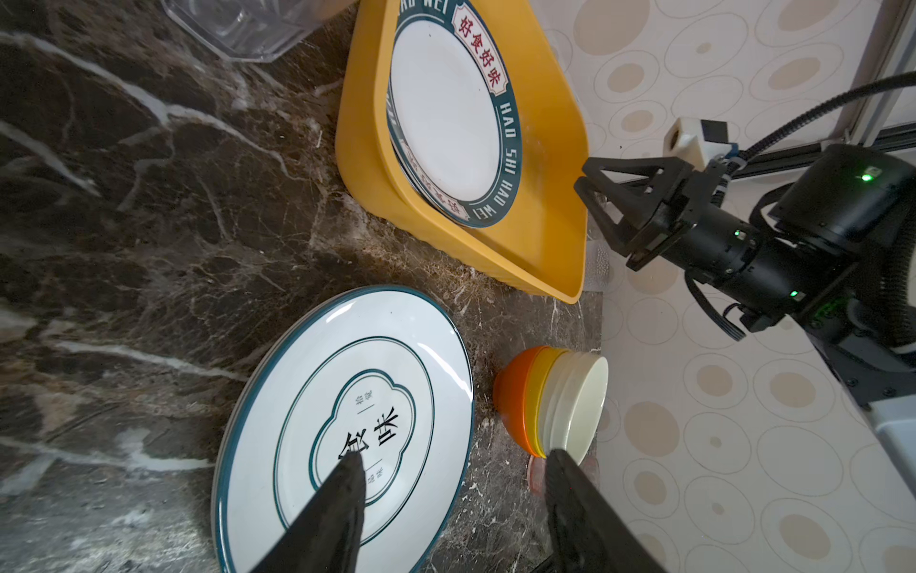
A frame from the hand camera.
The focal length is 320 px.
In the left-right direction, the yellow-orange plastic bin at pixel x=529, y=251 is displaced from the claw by 0.113 metres to the right.
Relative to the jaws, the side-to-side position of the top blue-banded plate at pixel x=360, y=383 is 0.063 metres to the left.
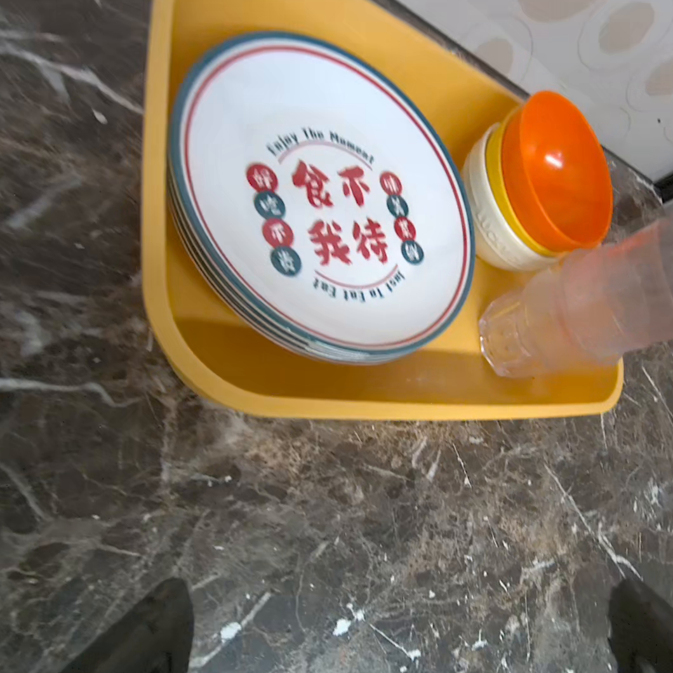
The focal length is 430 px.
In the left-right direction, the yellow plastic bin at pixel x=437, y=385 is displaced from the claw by 0.032 metres to the right.
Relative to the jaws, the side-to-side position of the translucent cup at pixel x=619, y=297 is 0.145 metres to the right.
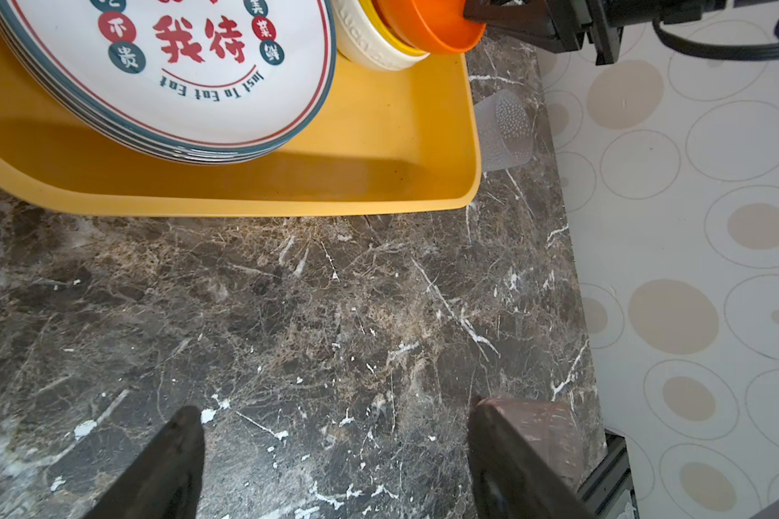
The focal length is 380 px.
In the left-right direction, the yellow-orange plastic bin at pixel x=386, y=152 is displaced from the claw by 0.055 metres to the right.
